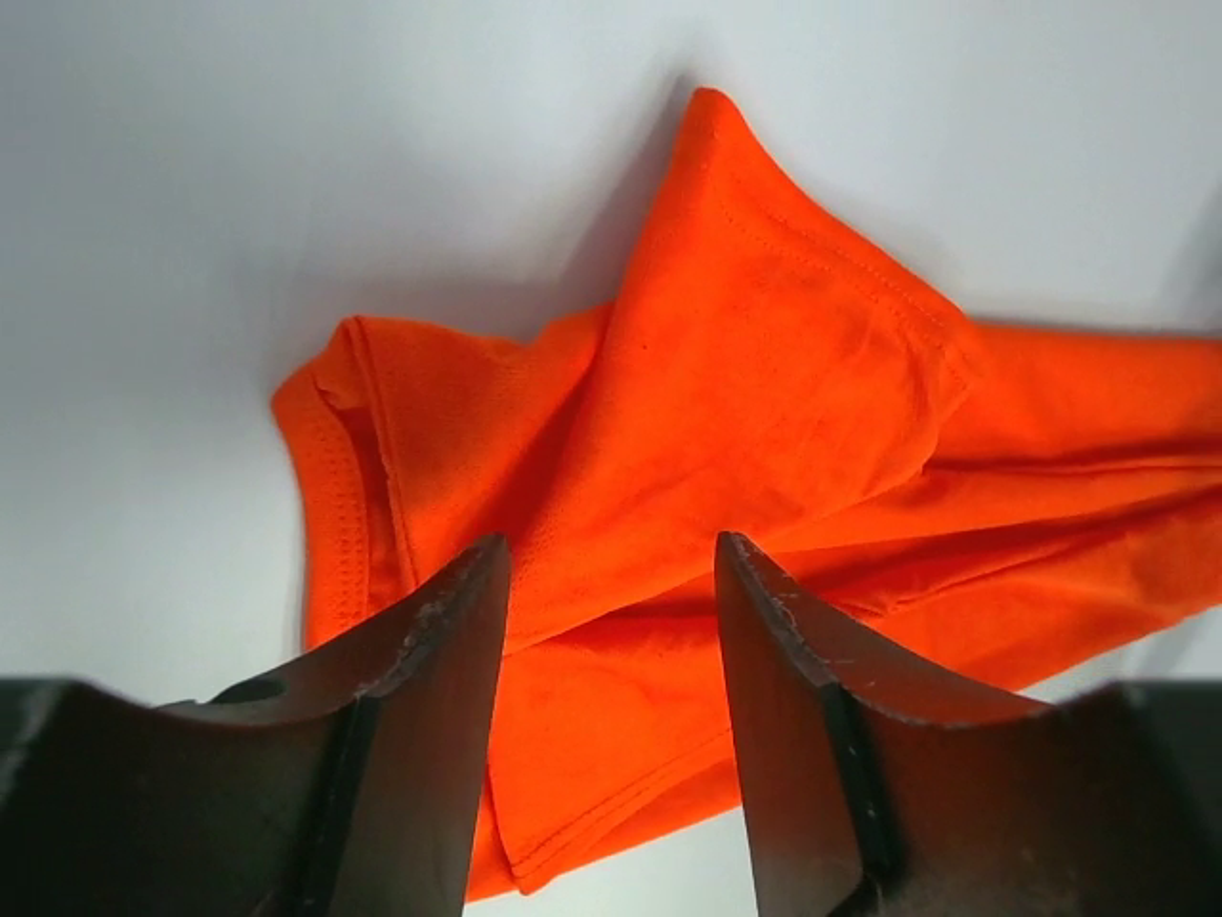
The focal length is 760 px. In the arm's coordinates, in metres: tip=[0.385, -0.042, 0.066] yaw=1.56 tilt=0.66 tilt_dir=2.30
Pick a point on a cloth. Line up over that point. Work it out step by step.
Cloth: at (764, 383)
Spot straight below the gripper: (526, 465)
Error right in the image: about 0.081 m
Error up in the image: about 0.001 m
Image right, in the arm's axes = (cos(yaw), sin(yaw)) = (cos(1.56), sin(1.56)) = (0.011, 1.000)
Image up, in the arm's axes = (-sin(yaw), cos(yaw)) = (-1.000, 0.011)
Move = error right * image right + error up * image up = 0.081 * (0.011, 1.000) + 0.001 * (-1.000, 0.011) = (0.000, 0.081) m
Goal = tip + move = (0.385, -0.042) + (0.000, 0.081) = (0.385, 0.039) m
Length of the move = sqrt(0.000^2 + 0.081^2) = 0.081 m
Already lined up (within 0.02 m)? 0.081 >= 0.02, so no
